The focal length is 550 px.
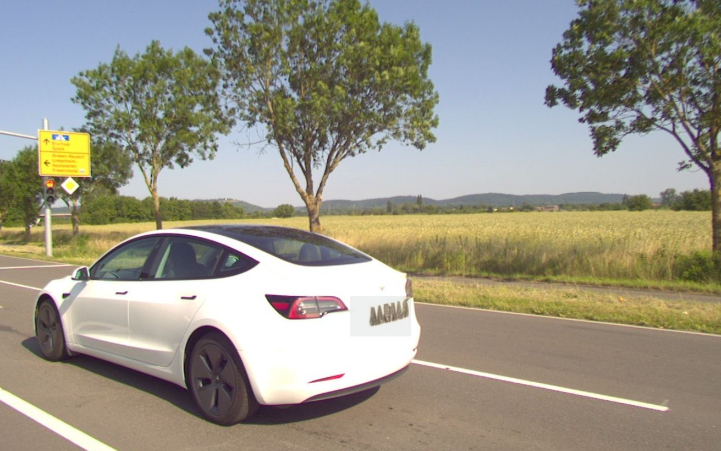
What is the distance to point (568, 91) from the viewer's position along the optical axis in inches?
671

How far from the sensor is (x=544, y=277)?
658 inches

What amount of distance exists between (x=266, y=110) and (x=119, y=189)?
87.0 ft

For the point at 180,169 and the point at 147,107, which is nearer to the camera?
the point at 147,107

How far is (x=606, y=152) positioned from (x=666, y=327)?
11.9m

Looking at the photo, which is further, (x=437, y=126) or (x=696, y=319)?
(x=437, y=126)

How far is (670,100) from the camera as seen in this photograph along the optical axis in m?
15.4

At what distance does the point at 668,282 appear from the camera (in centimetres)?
1493

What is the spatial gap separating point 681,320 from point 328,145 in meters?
18.2

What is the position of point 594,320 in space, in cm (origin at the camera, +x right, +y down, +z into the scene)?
(356, 140, 884)

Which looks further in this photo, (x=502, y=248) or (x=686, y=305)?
(x=502, y=248)

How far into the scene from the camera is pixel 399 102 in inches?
938

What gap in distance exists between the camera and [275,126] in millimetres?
23906

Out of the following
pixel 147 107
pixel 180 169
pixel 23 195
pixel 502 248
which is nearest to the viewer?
pixel 502 248

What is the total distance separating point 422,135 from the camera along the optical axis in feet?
81.8

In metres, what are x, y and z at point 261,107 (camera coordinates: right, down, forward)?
(-4.87, -5.57, 26.30)

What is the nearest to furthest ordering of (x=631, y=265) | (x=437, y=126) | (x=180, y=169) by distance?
(x=631, y=265) < (x=437, y=126) < (x=180, y=169)

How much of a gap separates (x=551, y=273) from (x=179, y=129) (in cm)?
2785

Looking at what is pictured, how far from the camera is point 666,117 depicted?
672 inches

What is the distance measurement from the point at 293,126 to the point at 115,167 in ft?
90.0

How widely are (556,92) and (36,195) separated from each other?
48.3 metres

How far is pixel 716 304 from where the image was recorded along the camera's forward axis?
37.5ft

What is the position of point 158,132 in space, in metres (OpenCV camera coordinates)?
(-11.59, -5.14, 30.39)
